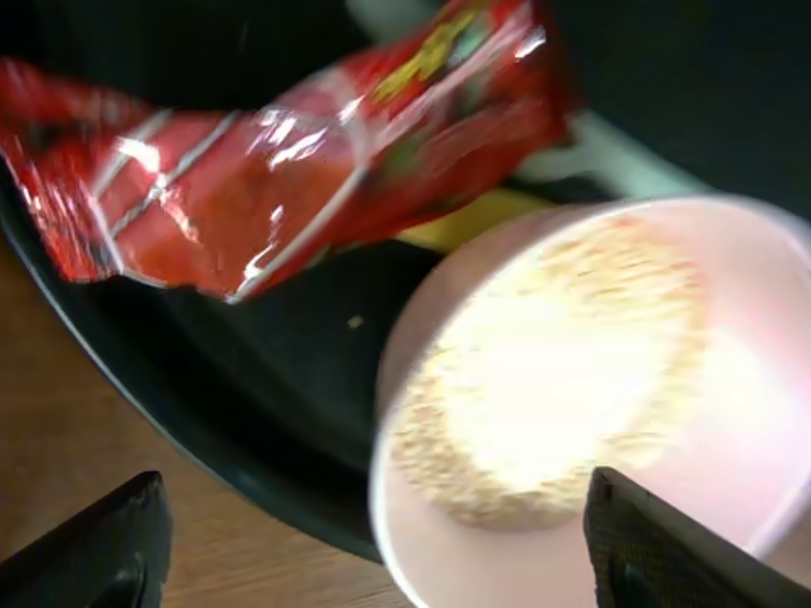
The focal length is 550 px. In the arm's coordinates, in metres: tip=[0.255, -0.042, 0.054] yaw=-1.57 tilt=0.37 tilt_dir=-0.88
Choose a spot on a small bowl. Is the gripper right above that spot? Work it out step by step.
Small bowl: pixel (745, 466)
Where the gripper would land: (316, 371)
Gap right in the image ~ 0.115 m
Gap up in the image ~ -0.024 m
Image right, in the arm's axes = (cos(yaw), sin(yaw)) = (cos(-1.57), sin(-1.57)) = (0.001, -1.000)
Image up, in the arm's axes = (-sin(yaw), cos(yaw)) = (1.000, 0.001)
Move = gap right * image right + gap up * image up = 0.115 * (0.001, -1.000) + (-0.024) * (1.000, 0.001) = (-0.024, -0.115) m
Goal = tip + move = (0.255, -0.042) + (-0.024, -0.115) = (0.231, -0.157) m
Distance to move = sqrt((-0.024)**2 + (-0.115)**2) = 0.117 m
Lined up (within 0.02 m)? 0.117 >= 0.02, so no
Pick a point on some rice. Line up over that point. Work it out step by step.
Rice: pixel (551, 394)
Where the gripper would land: (316, 371)
Gap right in the image ~ 0.066 m
Gap up in the image ~ -0.006 m
Image right, in the arm's axes = (cos(yaw), sin(yaw)) = (cos(-1.57), sin(-1.57)) = (0.001, -1.000)
Image up, in the arm's axes = (-sin(yaw), cos(yaw)) = (1.000, 0.001)
Move = gap right * image right + gap up * image up = 0.066 * (0.001, -1.000) + (-0.006) * (1.000, 0.001) = (-0.006, -0.066) m
Goal = tip + move = (0.255, -0.042) + (-0.006, -0.066) = (0.249, -0.108) m
Distance to move = sqrt((-0.006)**2 + (-0.066)**2) = 0.066 m
Already lined up (within 0.02 m)? 0.066 >= 0.02, so no
